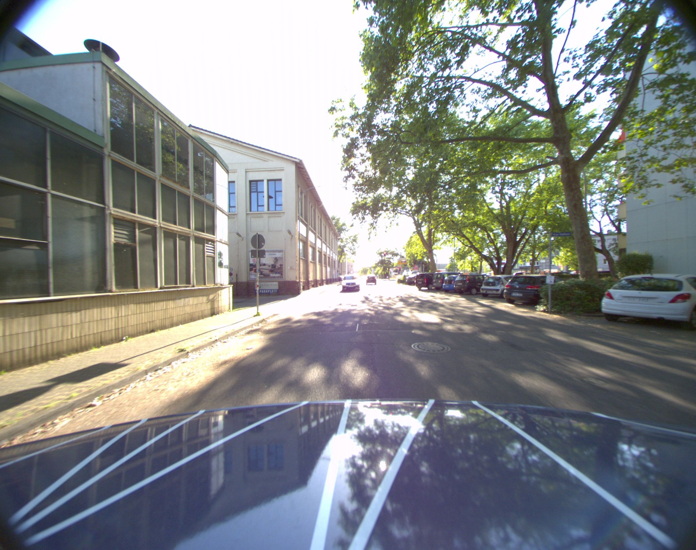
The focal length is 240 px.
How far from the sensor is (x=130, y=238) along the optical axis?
597 cm

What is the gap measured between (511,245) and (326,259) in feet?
89.5

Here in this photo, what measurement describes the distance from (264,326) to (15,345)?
5361 mm

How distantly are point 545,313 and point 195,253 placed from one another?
13.2 meters

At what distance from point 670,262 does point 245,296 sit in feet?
108

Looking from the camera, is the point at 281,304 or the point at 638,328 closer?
the point at 638,328

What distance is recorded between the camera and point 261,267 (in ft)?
67.6

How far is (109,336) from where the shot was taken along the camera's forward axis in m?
5.39

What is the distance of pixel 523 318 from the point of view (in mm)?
9993

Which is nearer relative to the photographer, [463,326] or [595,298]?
[463,326]

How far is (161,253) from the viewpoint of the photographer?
6984 millimetres

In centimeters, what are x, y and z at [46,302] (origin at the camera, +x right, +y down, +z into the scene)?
(-663, 53, 535)

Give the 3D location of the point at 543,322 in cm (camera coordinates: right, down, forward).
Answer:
(723, 166, 911)

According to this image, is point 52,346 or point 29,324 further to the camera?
point 52,346

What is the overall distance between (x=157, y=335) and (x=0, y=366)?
2.90 metres

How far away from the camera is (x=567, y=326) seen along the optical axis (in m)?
8.40

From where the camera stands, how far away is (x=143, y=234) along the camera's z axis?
6571 mm

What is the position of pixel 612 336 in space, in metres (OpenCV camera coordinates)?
(7.59, 1.70, 7.06)

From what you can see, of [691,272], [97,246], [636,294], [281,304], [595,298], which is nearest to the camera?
[97,246]

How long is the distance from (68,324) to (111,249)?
1787 mm

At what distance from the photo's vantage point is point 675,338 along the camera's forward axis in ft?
22.1

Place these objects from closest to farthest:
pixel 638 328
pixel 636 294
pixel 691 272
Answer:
pixel 638 328, pixel 636 294, pixel 691 272

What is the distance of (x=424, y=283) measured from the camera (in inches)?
1004
